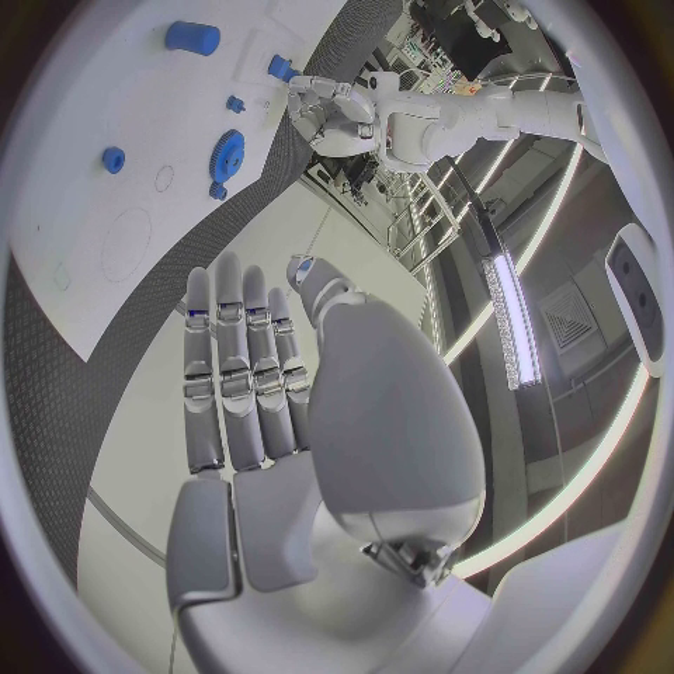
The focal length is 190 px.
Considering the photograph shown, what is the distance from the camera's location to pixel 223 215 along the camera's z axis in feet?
0.957

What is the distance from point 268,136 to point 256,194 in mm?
139

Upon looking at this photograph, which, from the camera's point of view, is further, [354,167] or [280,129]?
[354,167]

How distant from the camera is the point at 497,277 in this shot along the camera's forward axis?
0.502 metres

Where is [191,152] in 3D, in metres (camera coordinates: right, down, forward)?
(-0.142, -0.151, 0.128)

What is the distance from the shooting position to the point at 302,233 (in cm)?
127.2

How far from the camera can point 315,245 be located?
131.2cm

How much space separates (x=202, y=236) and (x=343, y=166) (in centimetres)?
174.9

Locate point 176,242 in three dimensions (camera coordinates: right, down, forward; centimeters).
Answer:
(-20.4, -10.0, 19.1)

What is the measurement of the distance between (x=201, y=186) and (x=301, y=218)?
121.6 centimetres

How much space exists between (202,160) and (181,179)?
0.033 metres

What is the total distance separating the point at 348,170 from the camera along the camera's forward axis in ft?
5.042

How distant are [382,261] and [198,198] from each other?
147.5 cm

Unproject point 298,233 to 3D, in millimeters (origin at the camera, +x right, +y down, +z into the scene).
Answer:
(-225, -578, 1258)

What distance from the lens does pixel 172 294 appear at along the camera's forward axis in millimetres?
244

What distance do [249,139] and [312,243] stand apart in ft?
3.700

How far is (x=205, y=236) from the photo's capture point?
0.876 feet

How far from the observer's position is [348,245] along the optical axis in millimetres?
1397

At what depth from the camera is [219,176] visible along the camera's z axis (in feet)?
0.608
